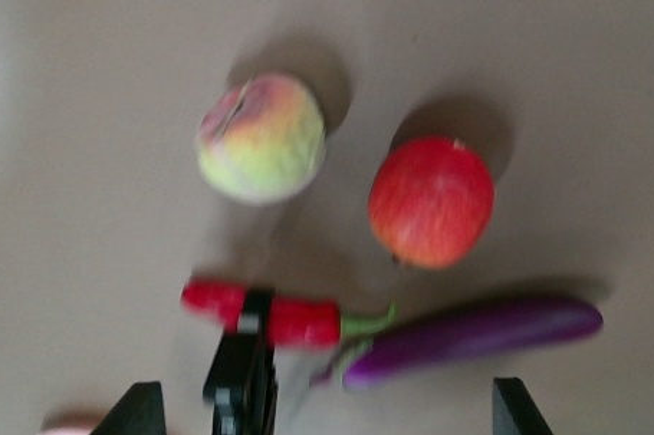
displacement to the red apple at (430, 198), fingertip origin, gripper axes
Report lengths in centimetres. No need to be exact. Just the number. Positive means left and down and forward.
[-5, -3, +15]

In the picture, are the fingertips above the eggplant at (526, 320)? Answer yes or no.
No.

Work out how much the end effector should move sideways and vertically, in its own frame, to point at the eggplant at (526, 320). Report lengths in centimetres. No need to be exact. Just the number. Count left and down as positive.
[-13, +6]

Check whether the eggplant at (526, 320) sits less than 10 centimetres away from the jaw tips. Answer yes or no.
No.

